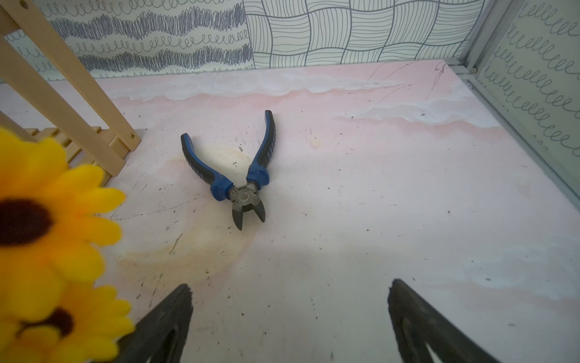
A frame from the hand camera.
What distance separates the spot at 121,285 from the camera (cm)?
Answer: approx. 16.1 centimeters
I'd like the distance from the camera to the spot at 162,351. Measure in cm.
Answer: approx. 7.5 centimeters
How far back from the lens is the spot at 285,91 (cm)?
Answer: approx. 31.2 centimeters
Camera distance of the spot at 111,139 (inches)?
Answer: approx. 9.4 inches
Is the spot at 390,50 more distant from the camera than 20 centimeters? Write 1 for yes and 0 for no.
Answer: 1
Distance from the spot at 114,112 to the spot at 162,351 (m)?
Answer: approx. 0.247 meters
